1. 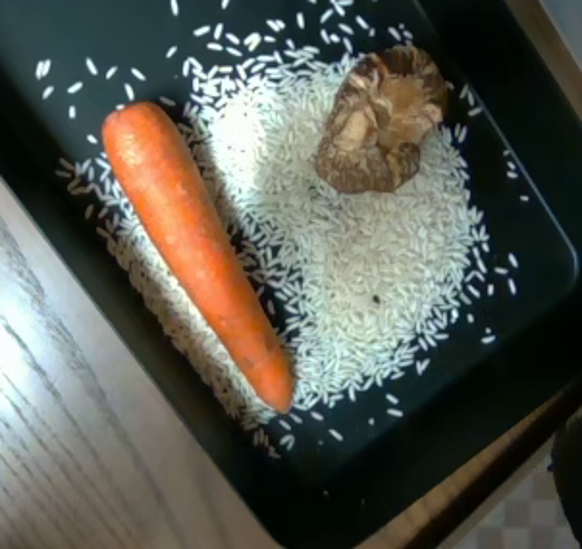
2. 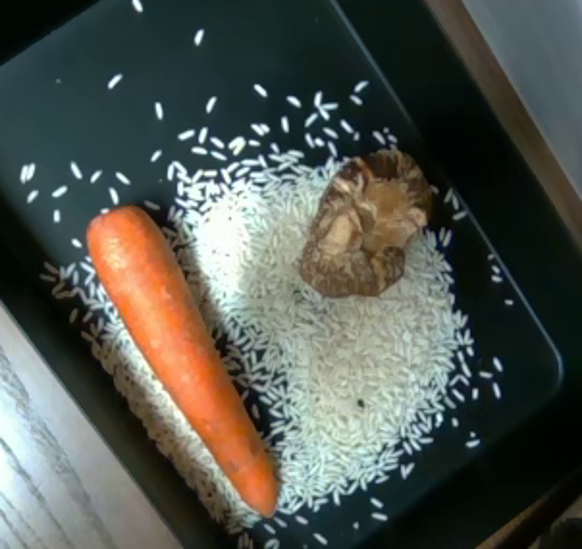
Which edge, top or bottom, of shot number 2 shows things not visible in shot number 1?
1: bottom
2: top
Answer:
2
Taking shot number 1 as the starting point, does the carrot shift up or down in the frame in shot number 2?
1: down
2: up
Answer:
1
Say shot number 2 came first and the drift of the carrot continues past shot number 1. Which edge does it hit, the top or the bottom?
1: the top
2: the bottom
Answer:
1
